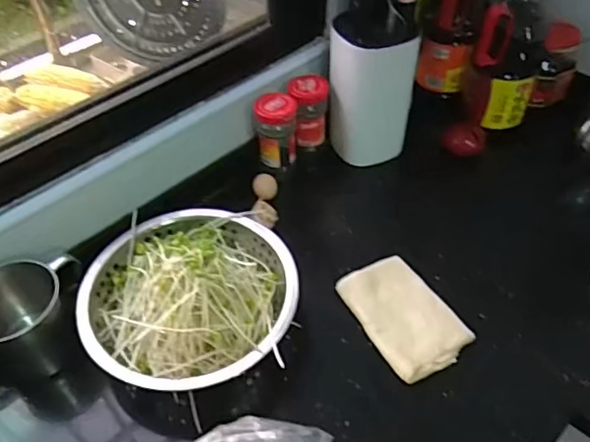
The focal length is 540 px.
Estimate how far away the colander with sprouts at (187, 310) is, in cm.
68.5
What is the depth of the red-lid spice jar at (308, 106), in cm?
90.0
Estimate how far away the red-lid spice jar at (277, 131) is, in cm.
86.4
